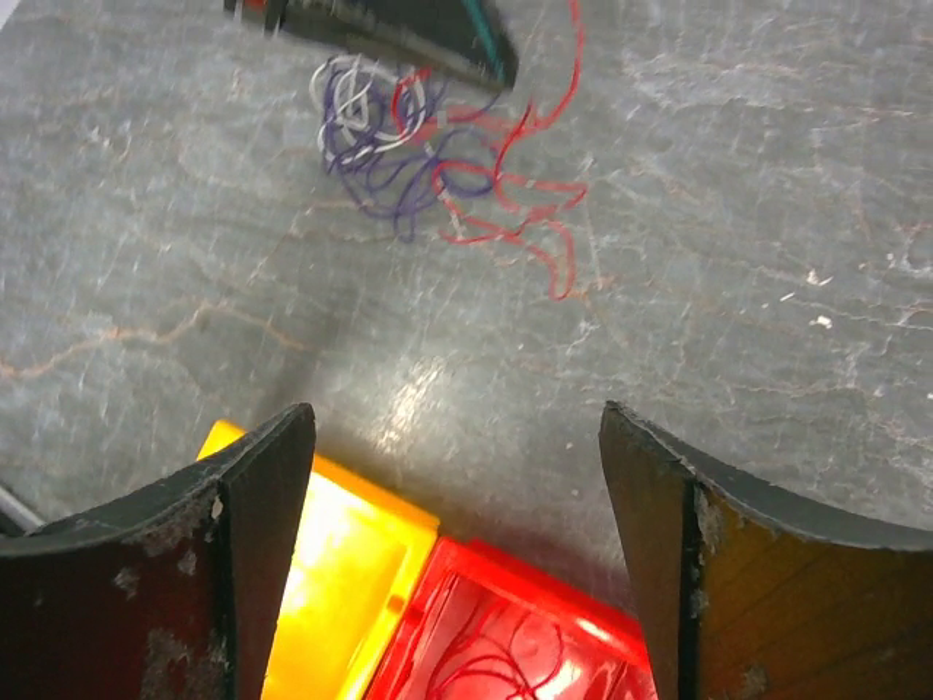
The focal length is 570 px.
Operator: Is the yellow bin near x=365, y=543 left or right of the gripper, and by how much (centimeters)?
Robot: left by 5.4 centimeters
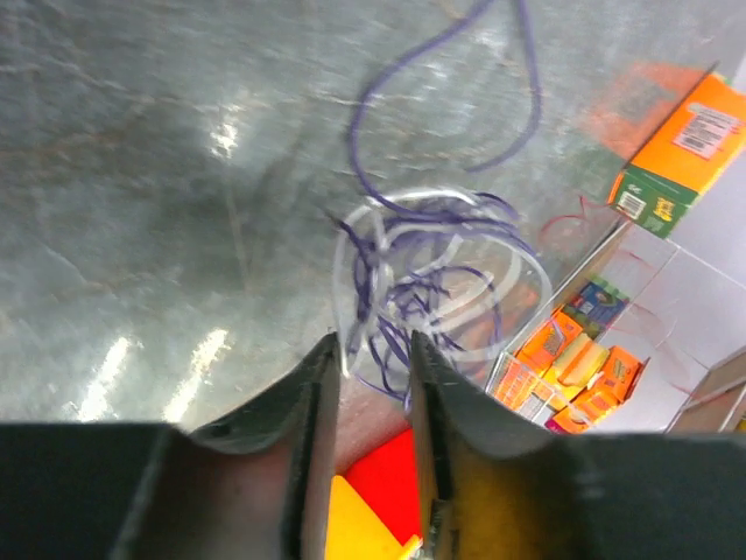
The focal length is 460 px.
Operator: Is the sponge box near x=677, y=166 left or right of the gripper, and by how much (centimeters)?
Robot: right by 28.3 centimeters
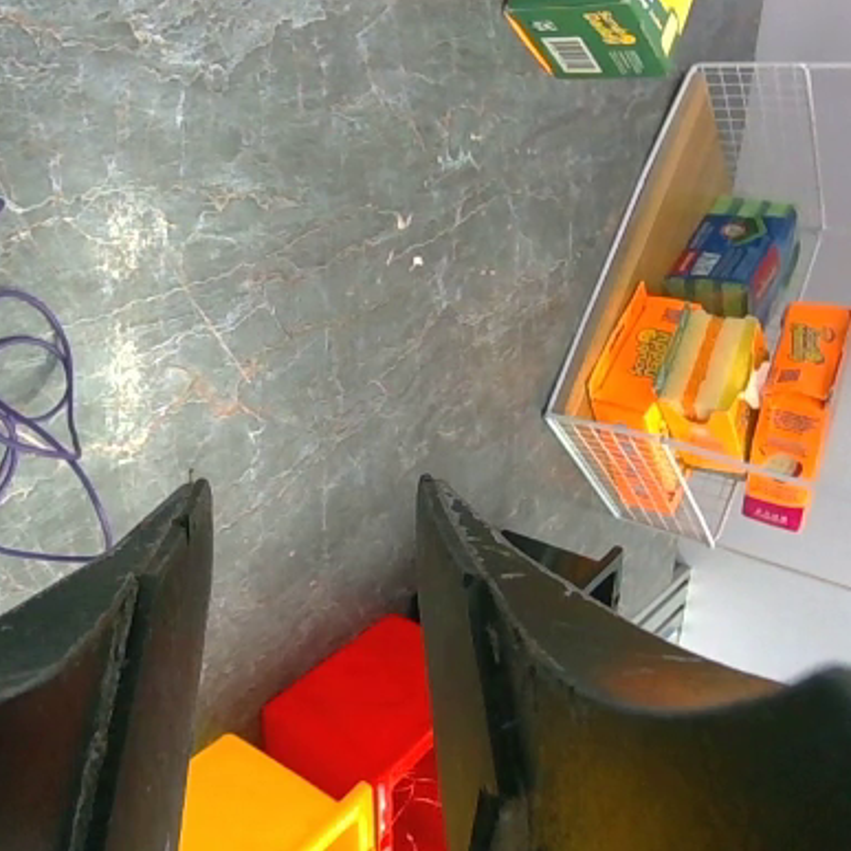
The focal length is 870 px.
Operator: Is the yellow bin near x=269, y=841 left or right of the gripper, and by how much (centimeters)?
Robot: left by 1.8 centimeters
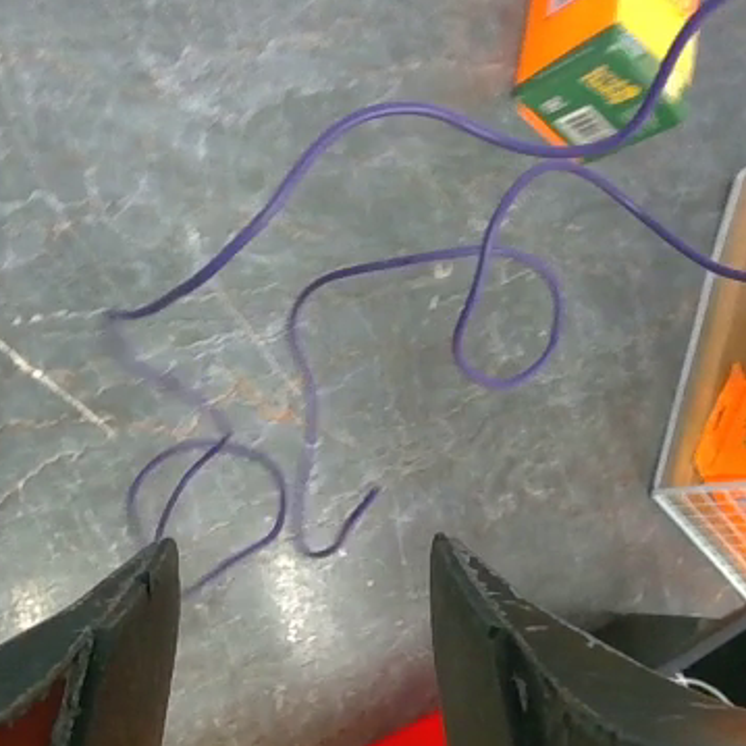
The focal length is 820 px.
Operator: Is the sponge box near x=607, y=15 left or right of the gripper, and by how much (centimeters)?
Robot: right by 16.0 centimeters
